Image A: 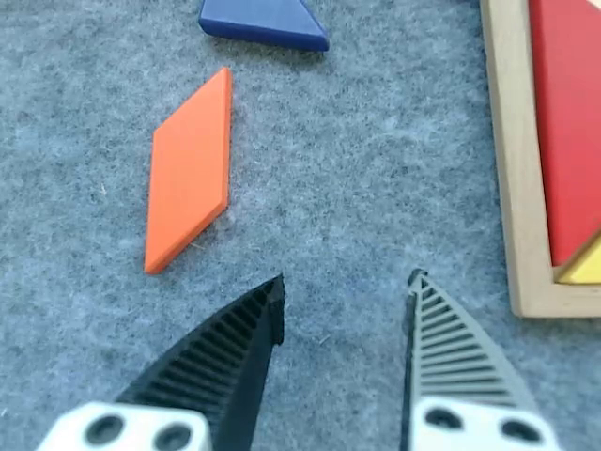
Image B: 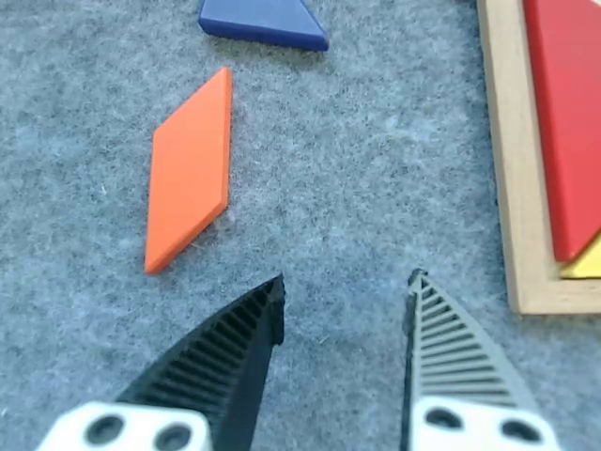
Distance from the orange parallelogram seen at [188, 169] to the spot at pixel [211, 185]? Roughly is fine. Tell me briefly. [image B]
Looks like 1 cm.
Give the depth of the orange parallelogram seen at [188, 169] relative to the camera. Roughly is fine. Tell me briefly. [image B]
14 cm, roughly.
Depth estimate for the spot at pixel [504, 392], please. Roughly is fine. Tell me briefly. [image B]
Depth: 8 cm.
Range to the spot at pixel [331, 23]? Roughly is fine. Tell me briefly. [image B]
Roughly 15 cm from the viewpoint.
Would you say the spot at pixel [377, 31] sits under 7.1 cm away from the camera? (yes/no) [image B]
No
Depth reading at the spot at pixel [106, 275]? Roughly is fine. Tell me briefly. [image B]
15 cm.
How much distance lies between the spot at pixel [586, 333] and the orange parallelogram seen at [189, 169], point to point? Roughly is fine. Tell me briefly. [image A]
Estimated: 13 cm.
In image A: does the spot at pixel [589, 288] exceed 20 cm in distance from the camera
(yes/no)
No
